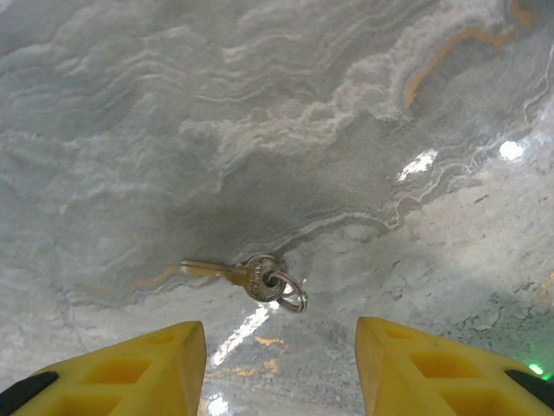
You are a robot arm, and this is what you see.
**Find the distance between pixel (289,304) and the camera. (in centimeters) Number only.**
11.2

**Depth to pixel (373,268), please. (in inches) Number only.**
4.3

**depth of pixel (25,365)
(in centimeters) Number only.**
12.3

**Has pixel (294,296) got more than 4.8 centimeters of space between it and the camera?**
Yes

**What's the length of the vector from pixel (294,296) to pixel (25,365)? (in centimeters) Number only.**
10.2

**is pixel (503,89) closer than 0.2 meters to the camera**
Yes

